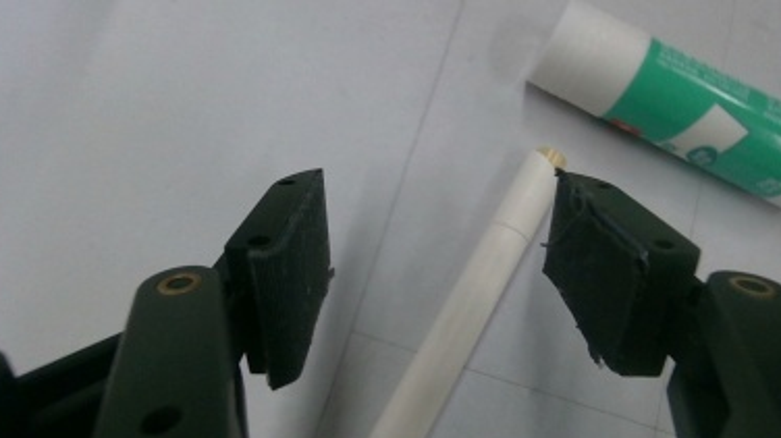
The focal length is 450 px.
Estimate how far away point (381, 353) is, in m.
0.129
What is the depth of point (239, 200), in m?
0.134
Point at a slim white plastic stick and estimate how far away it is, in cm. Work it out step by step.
Position in the image: (408, 420)
Endpoints: (437, 319), (477, 341)
Size in the image = sqrt((477 - 437)**2 + (341 - 319)**2) = 46 px
Physical size ~ 1.3 cm
Depth = focal length * physical size / size in the image = 450 * 1.3 / 46 = 12.7 cm
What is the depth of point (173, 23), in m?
0.143
